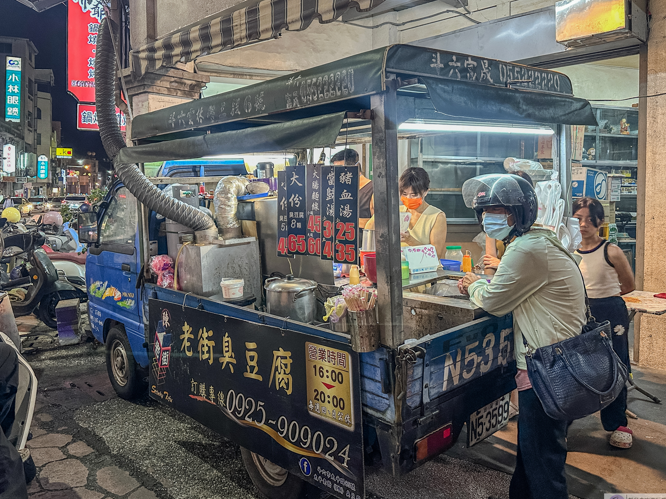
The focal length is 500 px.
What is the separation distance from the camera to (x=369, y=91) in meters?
2.51

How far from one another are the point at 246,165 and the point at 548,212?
15.0ft

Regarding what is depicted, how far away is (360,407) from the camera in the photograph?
2699mm

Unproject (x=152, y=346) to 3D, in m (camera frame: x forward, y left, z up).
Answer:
(4.24, 1.55, -0.84)

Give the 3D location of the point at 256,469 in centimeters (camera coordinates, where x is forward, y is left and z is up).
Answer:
(351, 54, -155)

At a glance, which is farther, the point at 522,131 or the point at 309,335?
the point at 522,131

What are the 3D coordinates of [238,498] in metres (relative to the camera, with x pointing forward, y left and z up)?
(3.48, 0.66, -1.75)

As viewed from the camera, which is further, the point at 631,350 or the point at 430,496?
the point at 631,350

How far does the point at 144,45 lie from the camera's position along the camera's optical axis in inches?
320

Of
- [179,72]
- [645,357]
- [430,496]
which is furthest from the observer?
[179,72]

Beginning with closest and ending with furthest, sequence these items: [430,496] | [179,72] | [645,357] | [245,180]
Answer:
[430,496]
[245,180]
[645,357]
[179,72]

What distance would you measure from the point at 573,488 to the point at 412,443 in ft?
5.58

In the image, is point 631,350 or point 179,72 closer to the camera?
point 631,350

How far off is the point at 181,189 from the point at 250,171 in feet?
11.1

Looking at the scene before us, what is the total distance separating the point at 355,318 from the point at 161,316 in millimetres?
2202

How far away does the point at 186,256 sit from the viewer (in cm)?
403

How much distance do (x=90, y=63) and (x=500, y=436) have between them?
485 inches

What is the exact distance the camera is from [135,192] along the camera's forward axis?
4.21 m

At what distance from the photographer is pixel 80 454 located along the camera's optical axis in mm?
4121

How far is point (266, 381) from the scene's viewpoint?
322cm

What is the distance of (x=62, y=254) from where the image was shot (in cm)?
897

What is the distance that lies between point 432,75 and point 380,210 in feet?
2.62

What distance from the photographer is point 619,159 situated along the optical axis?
9005 mm
